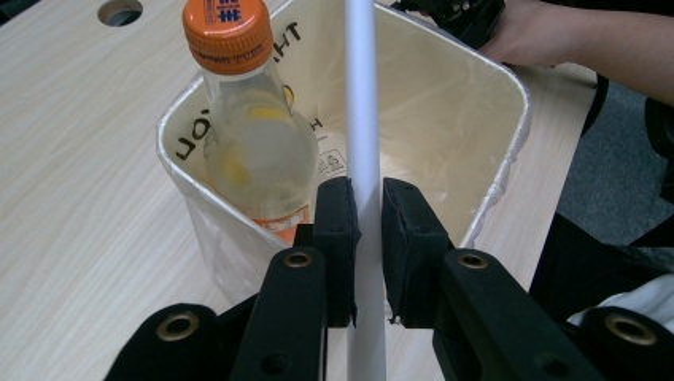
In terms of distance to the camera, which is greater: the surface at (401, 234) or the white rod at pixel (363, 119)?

The white rod at pixel (363, 119), it's more distant.

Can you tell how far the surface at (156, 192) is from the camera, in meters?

About 0.307 m from the camera.

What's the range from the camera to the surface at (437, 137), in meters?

0.261 m or so.

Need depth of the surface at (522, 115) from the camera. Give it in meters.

Its depth is about 0.185 m.

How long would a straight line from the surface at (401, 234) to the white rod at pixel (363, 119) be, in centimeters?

Somewhere around 4.5 cm.

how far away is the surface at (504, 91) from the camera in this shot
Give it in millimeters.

Depth: 199 mm.

